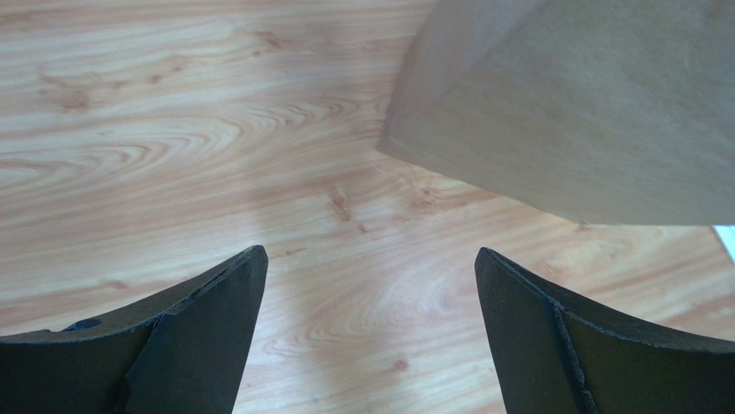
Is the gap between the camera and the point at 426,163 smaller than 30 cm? no
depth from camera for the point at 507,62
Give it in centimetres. ~16.8 cm
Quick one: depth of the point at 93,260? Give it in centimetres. ~32.6 cm
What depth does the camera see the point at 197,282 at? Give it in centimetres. ~10.4 cm
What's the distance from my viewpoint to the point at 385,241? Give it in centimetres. ~38.3 cm
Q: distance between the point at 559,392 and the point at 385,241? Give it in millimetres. ~301 mm
